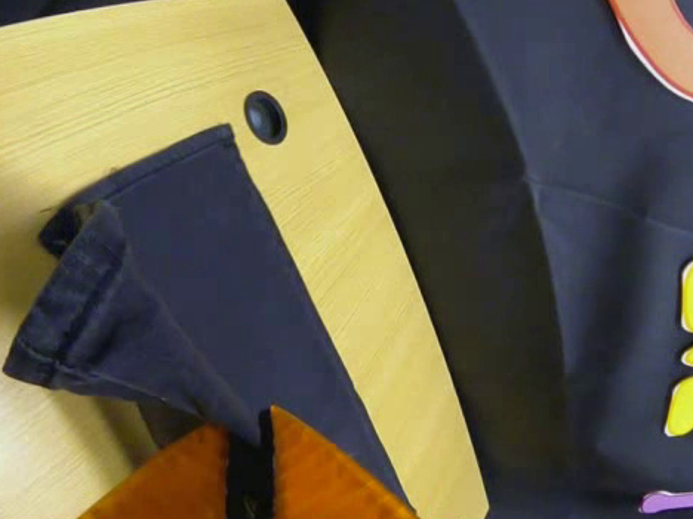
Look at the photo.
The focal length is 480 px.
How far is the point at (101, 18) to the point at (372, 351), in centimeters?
approximately 44.7 cm
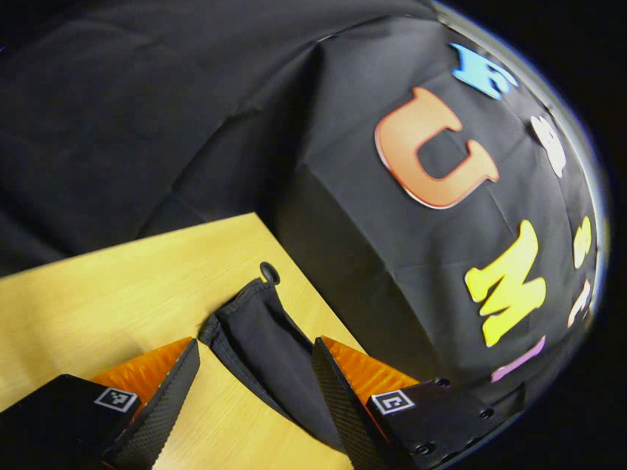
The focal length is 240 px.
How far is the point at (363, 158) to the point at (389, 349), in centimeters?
approximately 57.0 cm
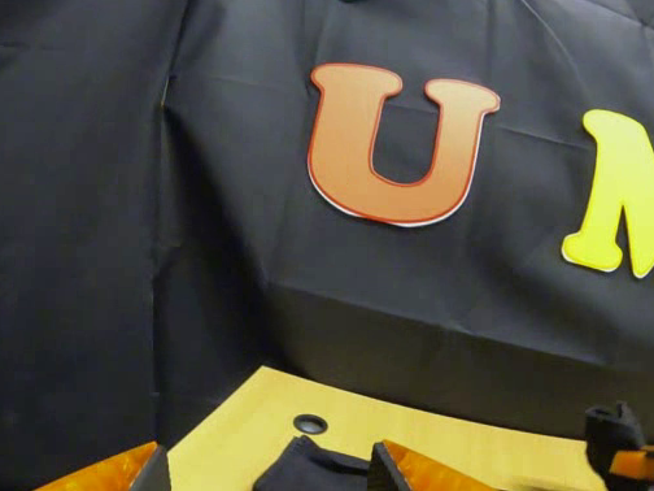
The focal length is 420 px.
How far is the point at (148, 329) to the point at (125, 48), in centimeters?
approximately 60.9 cm
